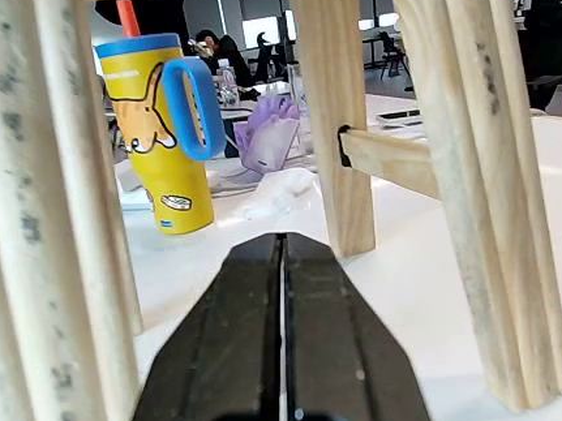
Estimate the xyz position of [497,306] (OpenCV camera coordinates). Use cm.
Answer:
(9.1, 4.1, 16.8)

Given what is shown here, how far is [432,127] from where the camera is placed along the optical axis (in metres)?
0.154

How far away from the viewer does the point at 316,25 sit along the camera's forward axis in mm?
252

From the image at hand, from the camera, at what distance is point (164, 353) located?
61mm

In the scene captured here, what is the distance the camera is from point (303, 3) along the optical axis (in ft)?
0.813

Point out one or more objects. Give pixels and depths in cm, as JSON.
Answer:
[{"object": "yellow cup", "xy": [158, 130], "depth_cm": 41.1}]

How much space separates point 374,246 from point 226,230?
17.8 centimetres

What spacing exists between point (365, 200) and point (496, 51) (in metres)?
0.179

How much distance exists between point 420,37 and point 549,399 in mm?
174

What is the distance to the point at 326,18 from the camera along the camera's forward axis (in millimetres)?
253

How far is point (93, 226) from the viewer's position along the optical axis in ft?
0.380

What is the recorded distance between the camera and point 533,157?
159 millimetres

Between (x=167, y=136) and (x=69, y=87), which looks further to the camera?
(x=167, y=136)

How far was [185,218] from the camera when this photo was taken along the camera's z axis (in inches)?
17.85

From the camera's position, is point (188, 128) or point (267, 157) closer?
point (188, 128)

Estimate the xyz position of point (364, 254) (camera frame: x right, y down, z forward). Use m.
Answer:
(0.072, 0.039, 0.340)

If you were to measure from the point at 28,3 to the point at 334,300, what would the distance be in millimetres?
109

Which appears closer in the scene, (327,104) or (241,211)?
(327,104)
